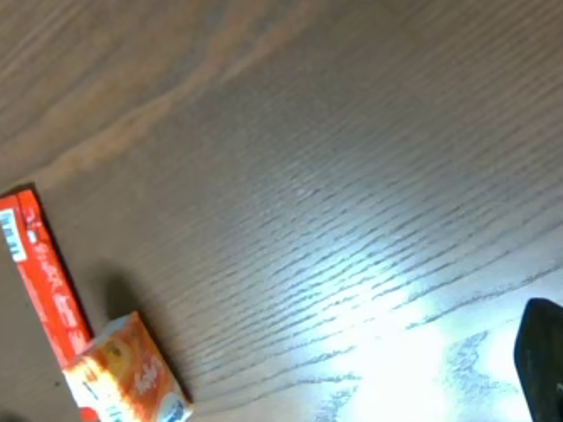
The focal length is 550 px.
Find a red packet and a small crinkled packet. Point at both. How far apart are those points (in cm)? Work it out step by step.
Red packet: pixel (32, 247), depth ~ 33.7 cm
Small crinkled packet: pixel (123, 382), depth ~ 29.6 cm
Difference in the image plane ~ 9.2 cm
Depth difference = 33.7 - 29.6 = 4.1 cm
Total distance = sqrt(difference in the image plane**2 + depth difference**2) = sqrt(9.2**2 + 4.1**2) = 10.1 cm
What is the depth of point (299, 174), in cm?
28.7
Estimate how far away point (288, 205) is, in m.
0.293
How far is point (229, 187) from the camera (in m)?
0.300
